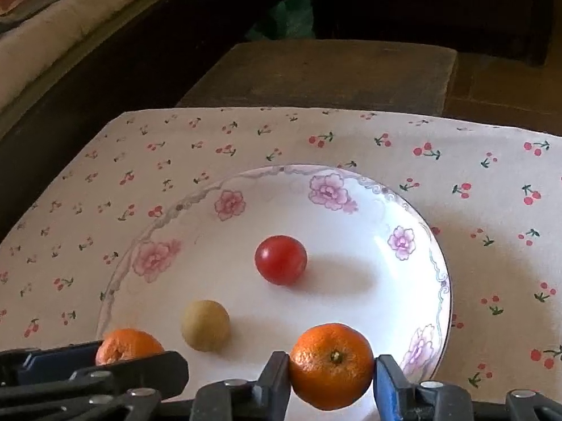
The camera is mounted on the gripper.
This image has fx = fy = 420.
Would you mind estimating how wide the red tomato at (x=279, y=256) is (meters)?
0.03
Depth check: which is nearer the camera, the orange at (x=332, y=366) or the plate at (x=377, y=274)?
orange
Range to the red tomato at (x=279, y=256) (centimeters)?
22
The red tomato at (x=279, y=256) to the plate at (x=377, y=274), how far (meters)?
0.05
